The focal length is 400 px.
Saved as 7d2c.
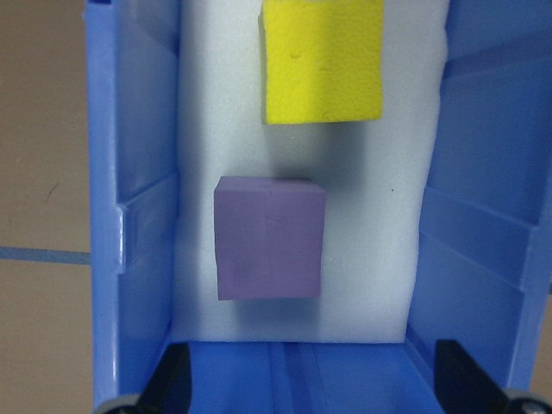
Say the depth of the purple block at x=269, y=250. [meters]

About 0.214 m

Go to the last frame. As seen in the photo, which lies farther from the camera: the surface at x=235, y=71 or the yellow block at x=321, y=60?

The surface at x=235, y=71

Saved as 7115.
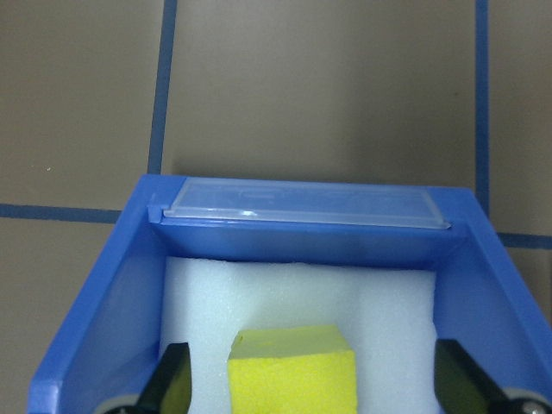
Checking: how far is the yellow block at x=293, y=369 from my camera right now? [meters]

About 0.185 m

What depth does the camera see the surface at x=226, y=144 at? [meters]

About 0.298 m

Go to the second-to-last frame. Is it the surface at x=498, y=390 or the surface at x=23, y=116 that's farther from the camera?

The surface at x=23, y=116

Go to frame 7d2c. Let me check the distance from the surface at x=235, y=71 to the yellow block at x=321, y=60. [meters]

About 0.078 m

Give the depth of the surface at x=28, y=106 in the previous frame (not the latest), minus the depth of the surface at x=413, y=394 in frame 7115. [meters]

0.038 m

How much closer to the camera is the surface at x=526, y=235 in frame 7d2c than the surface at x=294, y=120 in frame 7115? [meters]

0.120 m

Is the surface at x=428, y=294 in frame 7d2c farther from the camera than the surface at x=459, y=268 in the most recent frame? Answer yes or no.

Yes

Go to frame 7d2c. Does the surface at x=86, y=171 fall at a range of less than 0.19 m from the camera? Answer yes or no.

No

